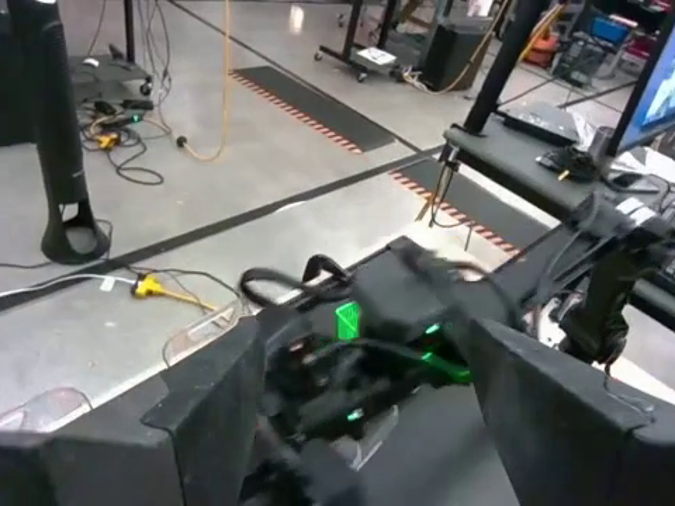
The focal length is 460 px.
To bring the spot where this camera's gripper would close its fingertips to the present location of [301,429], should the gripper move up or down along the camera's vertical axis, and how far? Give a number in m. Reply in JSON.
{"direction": "down", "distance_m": 0.093}

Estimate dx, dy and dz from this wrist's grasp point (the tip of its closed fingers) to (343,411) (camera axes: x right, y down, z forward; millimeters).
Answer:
(-4, 87, 197)

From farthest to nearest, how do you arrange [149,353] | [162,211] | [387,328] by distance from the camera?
[162,211]
[149,353]
[387,328]

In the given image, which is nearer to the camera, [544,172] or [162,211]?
[544,172]

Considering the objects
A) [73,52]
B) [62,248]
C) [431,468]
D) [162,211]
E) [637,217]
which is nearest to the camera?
[637,217]

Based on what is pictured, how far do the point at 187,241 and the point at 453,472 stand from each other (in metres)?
1.779

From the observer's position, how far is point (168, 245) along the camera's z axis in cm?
206.5

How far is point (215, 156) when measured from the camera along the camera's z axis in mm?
2742

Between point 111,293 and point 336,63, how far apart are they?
3575 millimetres

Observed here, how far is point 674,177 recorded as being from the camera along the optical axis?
1.248 metres

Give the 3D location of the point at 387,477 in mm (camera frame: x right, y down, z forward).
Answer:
(63, 284, 572)

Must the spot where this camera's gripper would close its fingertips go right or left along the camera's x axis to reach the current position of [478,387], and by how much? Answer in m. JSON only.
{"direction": "right", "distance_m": 0.023}

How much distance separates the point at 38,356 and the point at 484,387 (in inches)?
69.90

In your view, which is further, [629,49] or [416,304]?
[629,49]

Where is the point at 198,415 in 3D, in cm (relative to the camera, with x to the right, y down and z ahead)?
(-2.0, 2.3, 6.4)

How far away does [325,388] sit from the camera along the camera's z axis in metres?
0.301

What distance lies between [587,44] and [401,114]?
96.74 inches

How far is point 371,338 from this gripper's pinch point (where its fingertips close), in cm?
20.2

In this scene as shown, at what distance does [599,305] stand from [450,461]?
283 millimetres

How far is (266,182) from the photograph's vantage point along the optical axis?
266.7cm

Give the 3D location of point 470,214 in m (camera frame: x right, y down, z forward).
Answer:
(0.814, -0.237, 2.817)

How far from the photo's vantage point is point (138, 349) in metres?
1.605

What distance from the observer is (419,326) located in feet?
0.950

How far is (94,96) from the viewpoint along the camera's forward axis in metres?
2.804

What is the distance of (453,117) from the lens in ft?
13.622

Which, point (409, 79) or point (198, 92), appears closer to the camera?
point (198, 92)

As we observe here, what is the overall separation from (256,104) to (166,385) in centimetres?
359.9
